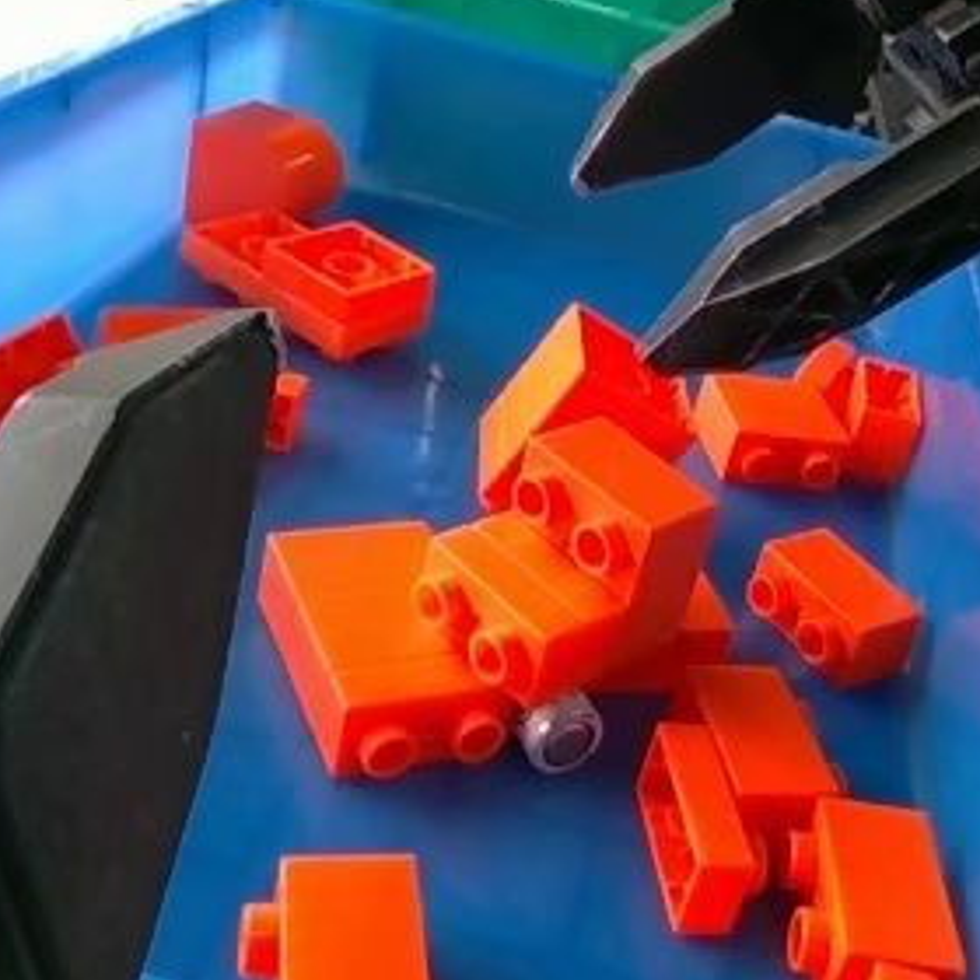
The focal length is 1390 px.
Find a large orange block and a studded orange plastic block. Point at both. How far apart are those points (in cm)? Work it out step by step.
Large orange block: at (393, 705), depth ≈ 22.1 cm
Studded orange plastic block: at (845, 617), depth ≈ 27.2 cm
Difference across the image ≈ 8.0 cm
Depth difference = 27.2 - 22.1 = 5.1 cm
Total distance = sqrt(difference across the image^2 + depth difference^2) = sqrt(8.0^2 + 5.1^2) = 9.5 cm
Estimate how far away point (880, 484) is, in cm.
34.9
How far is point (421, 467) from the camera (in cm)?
31.9
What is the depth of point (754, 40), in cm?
29.7
